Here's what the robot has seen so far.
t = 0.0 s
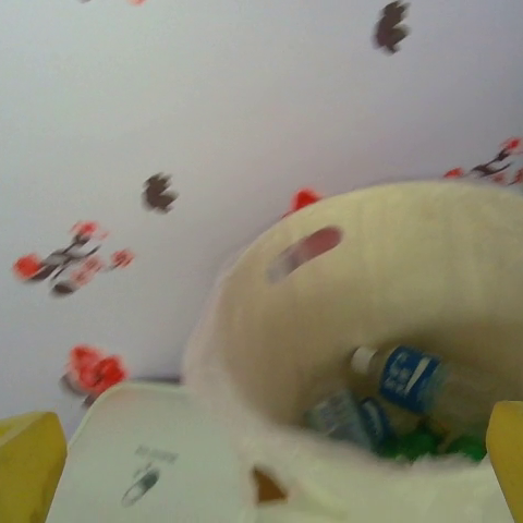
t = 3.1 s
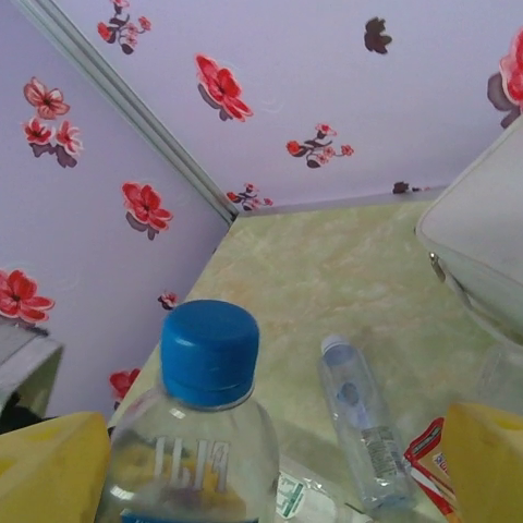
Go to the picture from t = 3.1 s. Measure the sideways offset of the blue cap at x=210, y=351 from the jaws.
0.7 inches to the left
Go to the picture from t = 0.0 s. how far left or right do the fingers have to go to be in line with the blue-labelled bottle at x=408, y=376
5.5 inches to the right
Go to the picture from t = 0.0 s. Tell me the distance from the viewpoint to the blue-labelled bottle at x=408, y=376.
about 16.8 inches
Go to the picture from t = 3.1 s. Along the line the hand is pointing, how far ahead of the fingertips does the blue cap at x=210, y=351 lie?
about 1.2 inches
